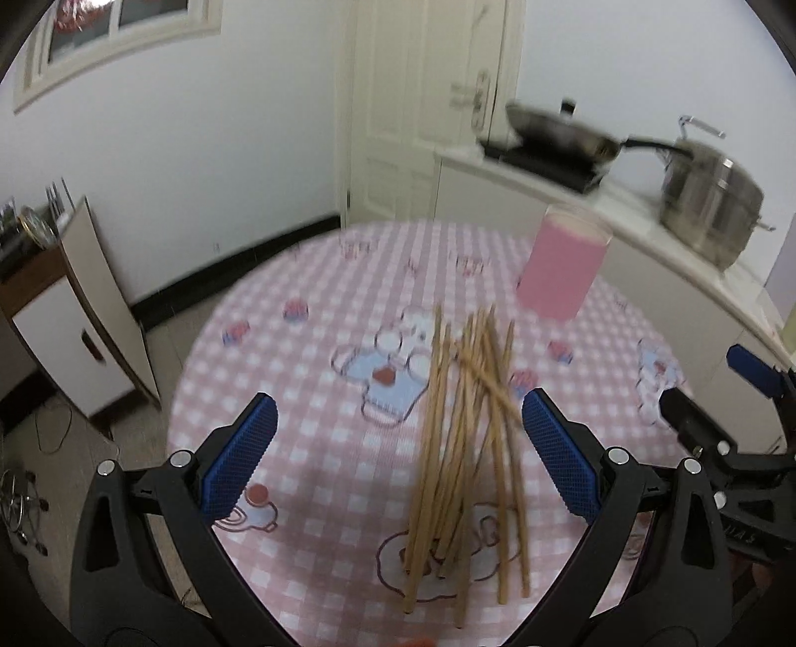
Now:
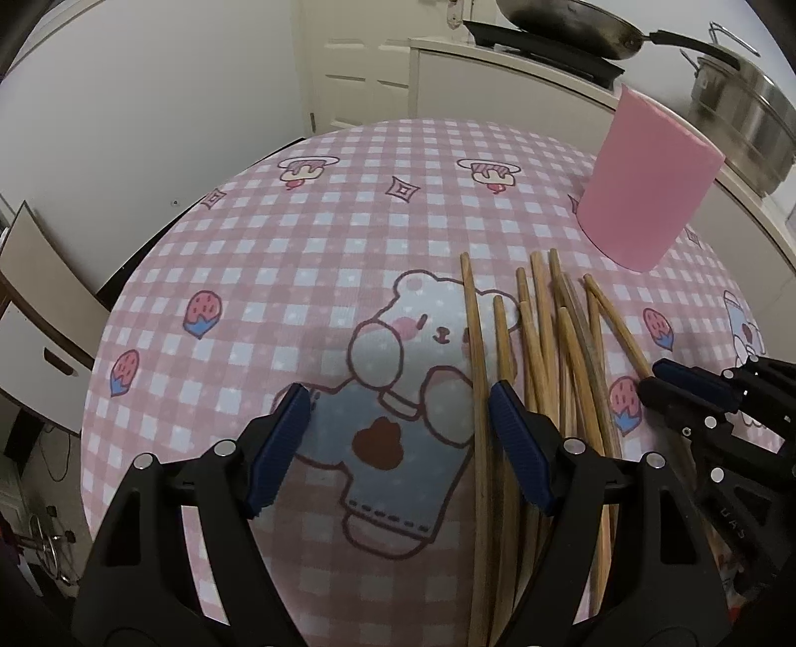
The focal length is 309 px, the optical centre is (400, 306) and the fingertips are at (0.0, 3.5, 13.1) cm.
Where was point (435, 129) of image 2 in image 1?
[440, 233]
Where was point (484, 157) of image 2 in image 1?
[467, 253]
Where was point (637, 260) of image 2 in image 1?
[551, 314]
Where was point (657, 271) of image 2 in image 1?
[572, 322]
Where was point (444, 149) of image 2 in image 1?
[443, 246]
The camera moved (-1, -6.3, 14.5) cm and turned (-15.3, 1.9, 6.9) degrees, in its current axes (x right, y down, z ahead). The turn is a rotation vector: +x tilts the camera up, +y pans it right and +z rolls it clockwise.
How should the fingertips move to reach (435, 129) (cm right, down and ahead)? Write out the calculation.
Match in image 1: (440, 233)
Lens distortion: too large to triangulate
Depth by eye: about 26.8 cm
Right of the camera: about 3.4 cm
Down from the camera: about -17.5 cm
From the fingertips = (right, down, depth) - fingertips = (3.4, -17.5, 26.8) - (0.0, 3.5, 13.1) = (3.4, -21.0, 13.7) cm
Would the fingertips close on that exact spot? no
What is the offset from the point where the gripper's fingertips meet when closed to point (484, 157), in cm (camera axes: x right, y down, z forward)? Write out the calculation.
Match in image 1: (467, 253)
Lens distortion: too large to triangulate
Depth by eye: about 23.7 cm
Right of the camera: about 7.2 cm
Down from the camera: about -12.9 cm
From the fingertips = (right, down, depth) - fingertips = (7.2, -12.9, 23.7) - (0.0, 3.5, 13.1) = (7.2, -16.4, 10.6) cm
Would the fingertips close on that exact spot? no
